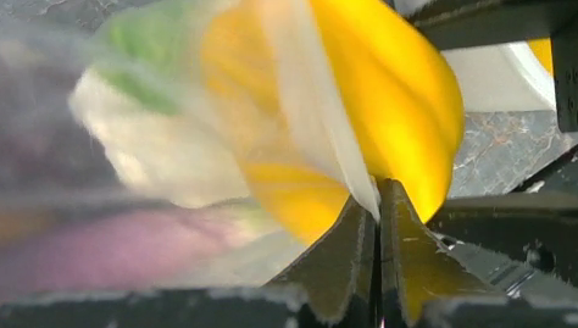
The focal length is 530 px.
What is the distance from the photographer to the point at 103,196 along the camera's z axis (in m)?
0.31

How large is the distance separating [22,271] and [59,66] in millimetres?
112

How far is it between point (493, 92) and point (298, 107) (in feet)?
0.62

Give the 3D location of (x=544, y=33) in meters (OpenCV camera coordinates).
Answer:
(0.090, -0.046, 0.172)

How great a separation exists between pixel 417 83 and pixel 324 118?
0.03 meters

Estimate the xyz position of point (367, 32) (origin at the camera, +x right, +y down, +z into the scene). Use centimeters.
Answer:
(2.3, -3.9, 15.2)

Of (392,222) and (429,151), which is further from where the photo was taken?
(429,151)

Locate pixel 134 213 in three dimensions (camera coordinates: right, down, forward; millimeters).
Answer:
(-81, 26, 306)

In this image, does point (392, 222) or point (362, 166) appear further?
point (362, 166)

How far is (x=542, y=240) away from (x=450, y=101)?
51 millimetres

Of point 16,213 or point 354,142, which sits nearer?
point 354,142

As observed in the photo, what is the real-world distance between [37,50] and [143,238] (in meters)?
0.12

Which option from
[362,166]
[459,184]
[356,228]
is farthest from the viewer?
[459,184]

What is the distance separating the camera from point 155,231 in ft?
0.99

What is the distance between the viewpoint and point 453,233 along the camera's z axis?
0.16 m

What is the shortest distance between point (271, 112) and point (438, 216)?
0.06 meters

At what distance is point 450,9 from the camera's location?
15.4cm

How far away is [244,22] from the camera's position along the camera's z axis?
0.521 ft

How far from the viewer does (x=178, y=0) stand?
317 mm

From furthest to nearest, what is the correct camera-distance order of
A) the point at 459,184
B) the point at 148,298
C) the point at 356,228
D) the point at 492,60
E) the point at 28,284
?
the point at 459,184
the point at 28,284
the point at 492,60
the point at 356,228
the point at 148,298

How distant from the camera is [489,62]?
26.8cm

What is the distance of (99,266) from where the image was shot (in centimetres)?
30.0

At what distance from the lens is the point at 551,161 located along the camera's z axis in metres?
0.42
